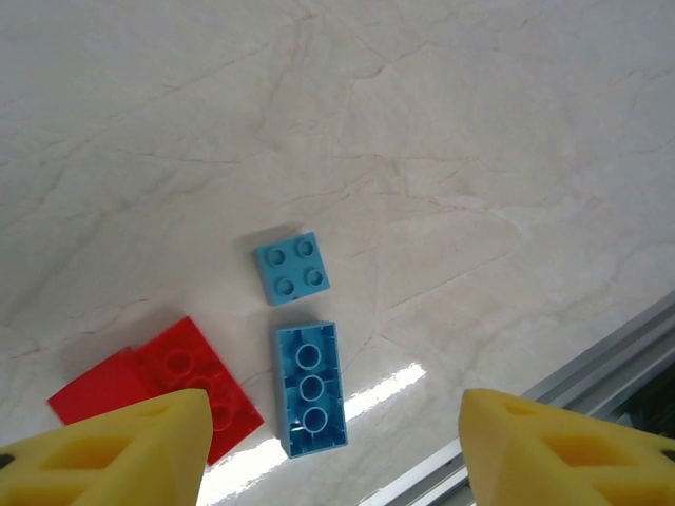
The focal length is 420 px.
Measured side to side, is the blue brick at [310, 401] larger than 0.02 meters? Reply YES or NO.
YES
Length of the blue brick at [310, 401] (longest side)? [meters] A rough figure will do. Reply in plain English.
About 0.06 meters.
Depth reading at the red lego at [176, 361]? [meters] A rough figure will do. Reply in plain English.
Around 0.19 meters.
